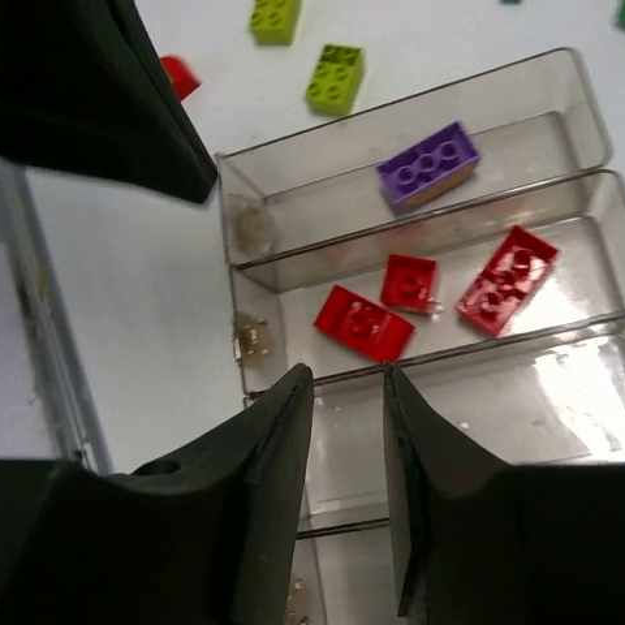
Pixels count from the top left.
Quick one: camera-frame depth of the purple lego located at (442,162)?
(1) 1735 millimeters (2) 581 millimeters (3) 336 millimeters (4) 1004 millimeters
(3) 336 millimeters
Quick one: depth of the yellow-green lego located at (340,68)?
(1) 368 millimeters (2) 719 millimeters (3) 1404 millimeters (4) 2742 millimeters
(1) 368 millimeters
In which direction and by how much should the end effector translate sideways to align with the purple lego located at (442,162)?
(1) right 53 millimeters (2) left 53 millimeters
(1) right 53 millimeters
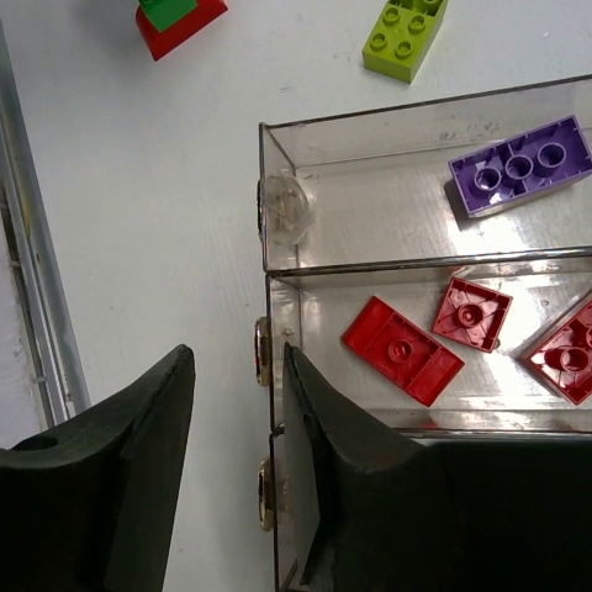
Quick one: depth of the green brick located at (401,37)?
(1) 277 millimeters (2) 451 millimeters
(1) 277 millimeters
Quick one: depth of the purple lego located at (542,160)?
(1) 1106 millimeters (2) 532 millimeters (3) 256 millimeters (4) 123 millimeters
(3) 256 millimeters
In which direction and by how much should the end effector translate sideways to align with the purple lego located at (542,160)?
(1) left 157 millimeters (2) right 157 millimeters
(2) right 157 millimeters
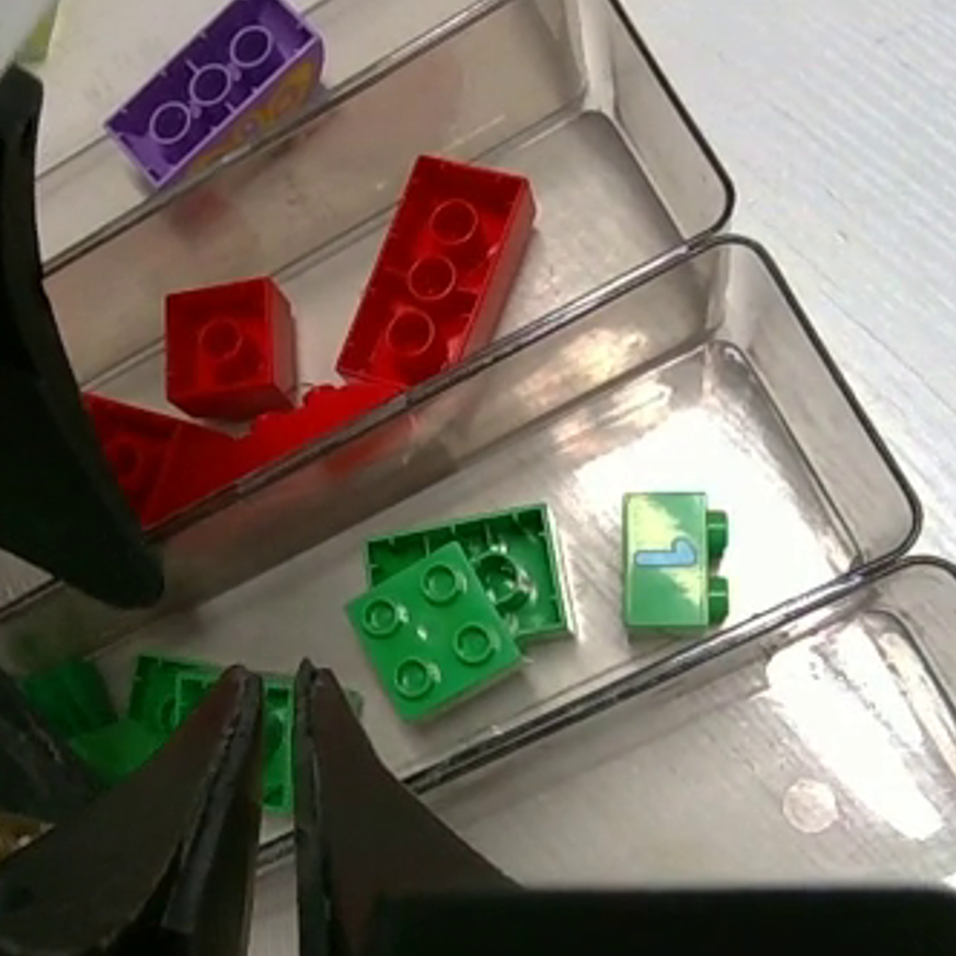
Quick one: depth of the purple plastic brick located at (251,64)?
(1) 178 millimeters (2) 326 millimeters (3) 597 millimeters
(2) 326 millimeters
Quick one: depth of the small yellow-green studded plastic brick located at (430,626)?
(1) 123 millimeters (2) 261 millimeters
(2) 261 millimeters
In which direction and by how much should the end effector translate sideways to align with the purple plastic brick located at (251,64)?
Left 17 millimeters
